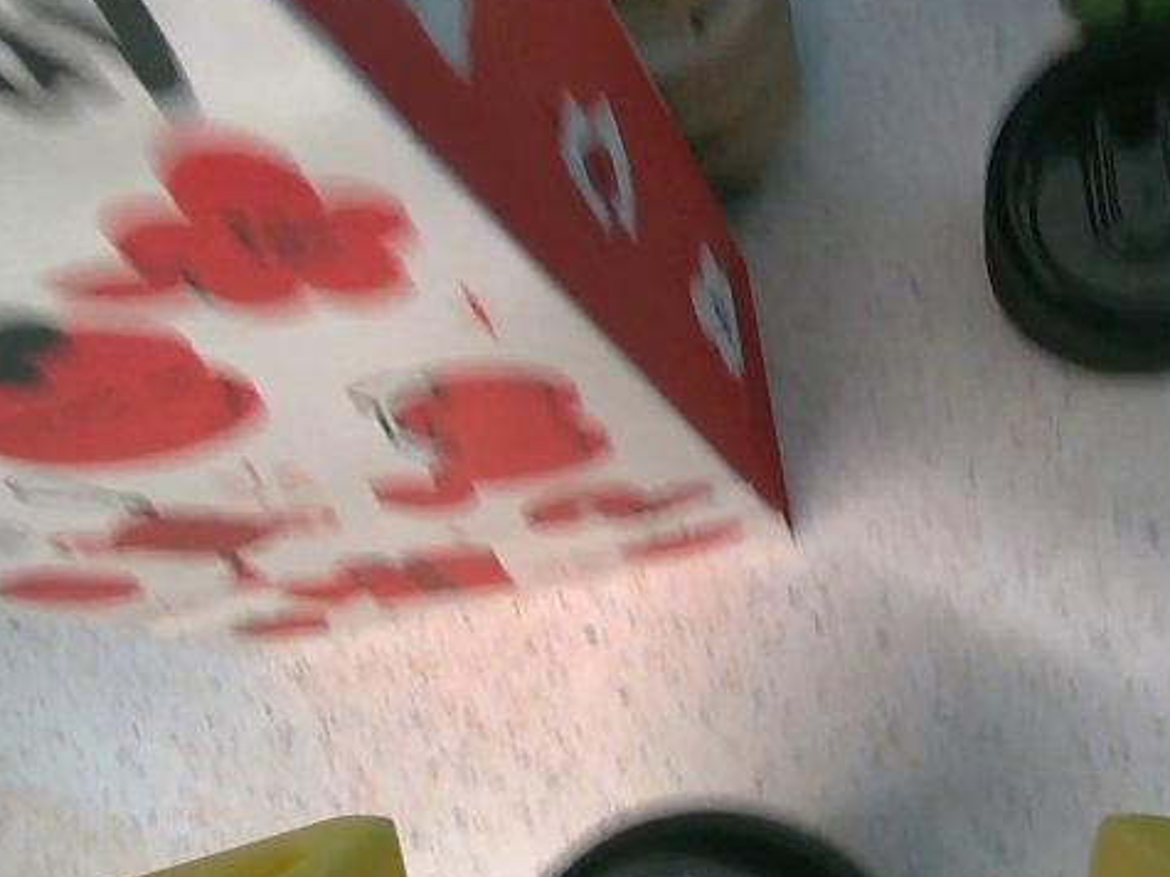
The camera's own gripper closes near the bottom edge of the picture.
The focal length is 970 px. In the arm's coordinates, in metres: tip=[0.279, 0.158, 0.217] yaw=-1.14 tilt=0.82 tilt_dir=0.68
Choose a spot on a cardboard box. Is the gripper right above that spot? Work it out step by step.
Cardboard box: at (346, 311)
Going straight down, the gripper lands at: (923, 843)
Gap right in the picture: about -0.068 m
Gap up in the picture: about 0.081 m
Picture right, in the arm's axes = (cos(yaw), sin(yaw)) = (cos(-1.14), sin(-1.14)) = (0.418, -0.909)
Picture up, in the arm's axes = (-sin(yaw), cos(yaw)) = (0.909, 0.418)
Move = gap right * picture right + gap up * picture up = -0.068 * (0.418, -0.909) + 0.081 * (0.909, 0.418) = (0.045, 0.096) m
Target = tip + move = (0.279, 0.158) + (0.045, 0.096) = (0.324, 0.254) m
Distance to move = sqrt(0.045^2 + 0.096^2) = 0.106 m
Lined up (within 0.02 m)? 0.106 >= 0.02, so no
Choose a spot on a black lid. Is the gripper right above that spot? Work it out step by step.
Black lid: at (1161, 193)
Going straight down, the gripper lands at: (923, 843)
Gap right in the picture: about 0.084 m
Gap up in the picture: about 0.173 m
Picture right, in the arm's axes = (cos(yaw), sin(yaw)) = (cos(-1.14), sin(-1.14)) = (0.418, -0.909)
Picture up, in the arm's axes = (-sin(yaw), cos(yaw)) = (0.909, 0.418)
Move = gap right * picture right + gap up * picture up = 0.084 * (0.418, -0.909) + 0.173 * (0.909, 0.418) = (0.192, -0.004) m
Target = tip + move = (0.279, 0.158) + (0.192, -0.004) = (0.471, 0.154) m
Distance to move = sqrt(0.192^2 + (-0.004)^2) = 0.192 m
Lined up (within 0.02 m)? 0.192 >= 0.02, so no
